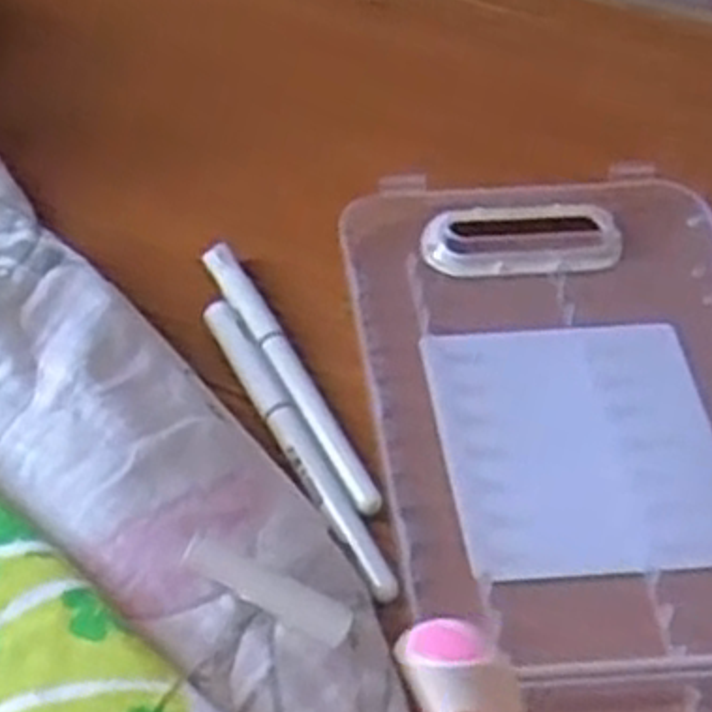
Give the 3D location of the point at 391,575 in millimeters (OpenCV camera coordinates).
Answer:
(12, 74, 419)

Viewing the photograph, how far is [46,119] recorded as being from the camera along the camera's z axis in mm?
557

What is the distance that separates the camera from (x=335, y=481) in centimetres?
43.8

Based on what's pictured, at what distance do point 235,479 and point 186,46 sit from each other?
0.828 ft

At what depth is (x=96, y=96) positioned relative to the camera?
1.857ft

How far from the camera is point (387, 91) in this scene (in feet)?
1.906

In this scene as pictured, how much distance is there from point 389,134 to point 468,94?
0.042 meters

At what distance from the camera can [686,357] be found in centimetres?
49.6

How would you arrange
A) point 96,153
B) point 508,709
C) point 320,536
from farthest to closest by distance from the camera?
point 96,153
point 320,536
point 508,709

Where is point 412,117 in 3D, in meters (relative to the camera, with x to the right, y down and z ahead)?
(0.026, -0.110, 0.578)

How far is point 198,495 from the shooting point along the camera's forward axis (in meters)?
0.387

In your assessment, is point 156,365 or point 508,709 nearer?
point 508,709

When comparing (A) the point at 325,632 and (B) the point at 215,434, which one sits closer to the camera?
(A) the point at 325,632

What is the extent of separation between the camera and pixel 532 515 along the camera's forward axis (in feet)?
1.448

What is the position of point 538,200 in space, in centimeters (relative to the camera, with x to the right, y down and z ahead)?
(7.5, -6.5, 52.3)

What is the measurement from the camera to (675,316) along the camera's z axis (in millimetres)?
507

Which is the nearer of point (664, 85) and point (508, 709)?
point (508, 709)

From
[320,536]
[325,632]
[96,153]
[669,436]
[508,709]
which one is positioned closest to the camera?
[508,709]

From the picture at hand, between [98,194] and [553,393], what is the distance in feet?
0.700

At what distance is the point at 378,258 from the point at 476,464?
0.327ft

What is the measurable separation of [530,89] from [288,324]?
18.2 centimetres

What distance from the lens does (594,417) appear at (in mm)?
472

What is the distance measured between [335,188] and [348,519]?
175 mm
